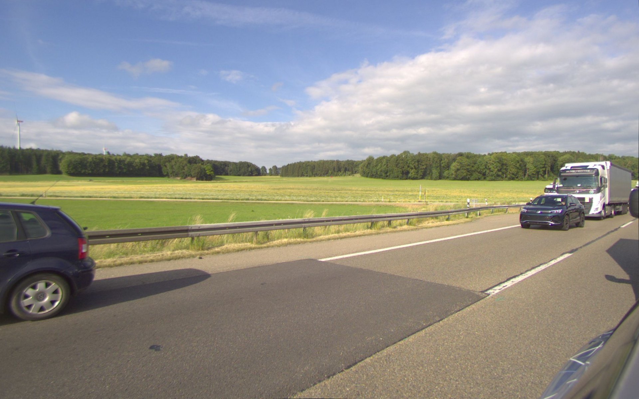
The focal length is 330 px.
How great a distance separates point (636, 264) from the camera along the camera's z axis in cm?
730

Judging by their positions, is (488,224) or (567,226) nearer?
(567,226)

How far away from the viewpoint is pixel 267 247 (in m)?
9.78

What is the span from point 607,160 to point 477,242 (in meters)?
19.4

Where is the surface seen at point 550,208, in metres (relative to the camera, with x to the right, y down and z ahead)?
(10.77, 0.59, 15.12)

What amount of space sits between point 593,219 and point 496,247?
53.1 feet

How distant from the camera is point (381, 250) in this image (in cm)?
925

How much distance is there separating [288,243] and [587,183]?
73.3ft

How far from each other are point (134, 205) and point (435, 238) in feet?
193

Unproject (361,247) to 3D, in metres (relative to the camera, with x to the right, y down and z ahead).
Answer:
(1.40, 1.49, 9.91)

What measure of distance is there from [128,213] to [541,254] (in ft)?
146

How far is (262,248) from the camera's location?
9.59 metres

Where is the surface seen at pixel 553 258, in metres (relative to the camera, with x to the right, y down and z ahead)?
(5.75, 1.45, 7.97)

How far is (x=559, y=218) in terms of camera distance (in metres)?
15.0

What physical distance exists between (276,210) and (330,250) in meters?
38.9

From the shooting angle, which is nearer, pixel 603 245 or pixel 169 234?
pixel 169 234

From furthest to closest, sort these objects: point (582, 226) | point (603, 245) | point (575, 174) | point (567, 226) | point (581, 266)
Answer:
point (575, 174), point (582, 226), point (567, 226), point (603, 245), point (581, 266)

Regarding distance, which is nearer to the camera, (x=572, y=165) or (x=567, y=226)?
(x=567, y=226)

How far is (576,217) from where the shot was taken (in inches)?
628

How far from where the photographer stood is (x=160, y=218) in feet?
117

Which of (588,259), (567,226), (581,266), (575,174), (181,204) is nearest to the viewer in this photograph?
(581,266)

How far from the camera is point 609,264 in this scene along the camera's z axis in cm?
735

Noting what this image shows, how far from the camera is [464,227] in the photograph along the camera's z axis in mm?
16247
